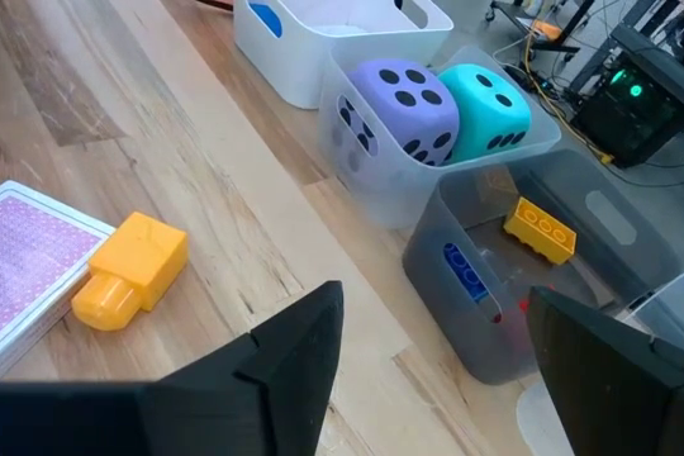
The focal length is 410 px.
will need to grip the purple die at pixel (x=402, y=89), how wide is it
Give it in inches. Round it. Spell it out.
four inches
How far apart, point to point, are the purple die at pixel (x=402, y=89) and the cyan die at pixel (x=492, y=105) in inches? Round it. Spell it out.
three inches
